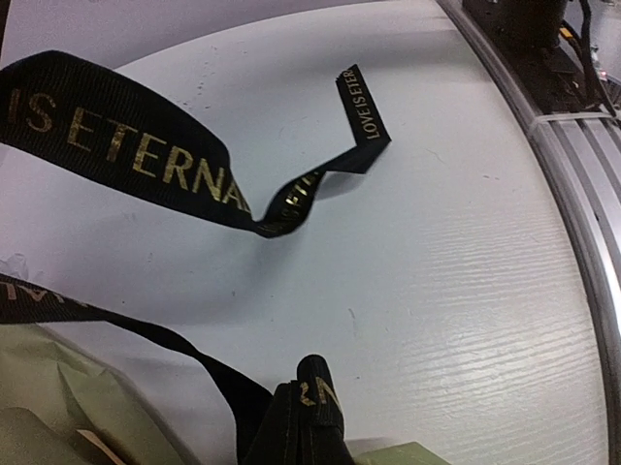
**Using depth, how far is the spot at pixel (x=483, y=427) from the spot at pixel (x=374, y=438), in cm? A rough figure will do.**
6 centimetres

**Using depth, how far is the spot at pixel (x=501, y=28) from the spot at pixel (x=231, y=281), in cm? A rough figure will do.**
33 centimetres

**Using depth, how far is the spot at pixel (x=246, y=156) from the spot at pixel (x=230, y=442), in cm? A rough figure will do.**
20 centimetres

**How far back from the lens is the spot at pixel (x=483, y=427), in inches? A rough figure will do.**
5 inches

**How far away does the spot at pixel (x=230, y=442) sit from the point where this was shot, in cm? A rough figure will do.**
16 centimetres

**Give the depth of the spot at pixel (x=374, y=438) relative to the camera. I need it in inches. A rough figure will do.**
6 inches

